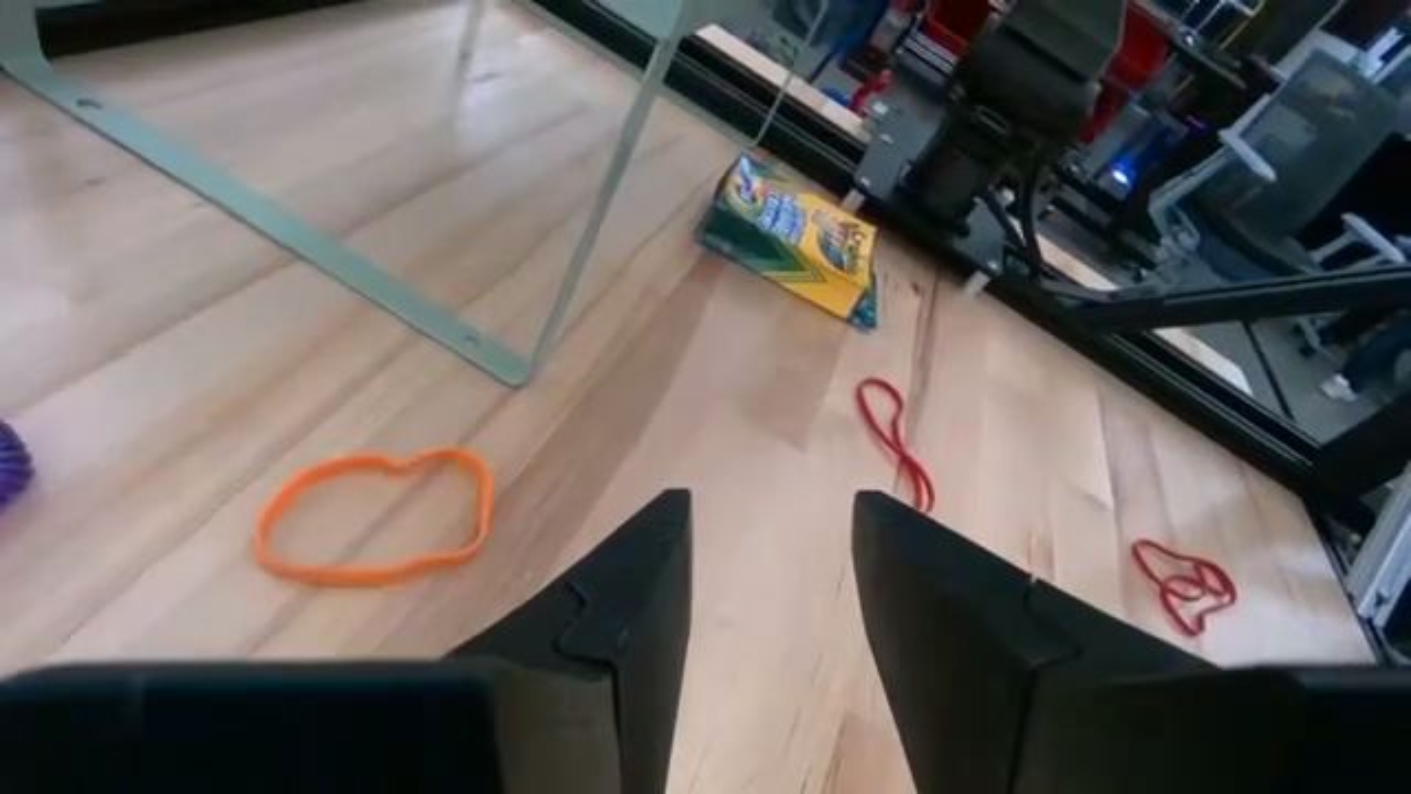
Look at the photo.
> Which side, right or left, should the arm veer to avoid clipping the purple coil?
Right
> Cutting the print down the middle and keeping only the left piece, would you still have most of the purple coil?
Yes
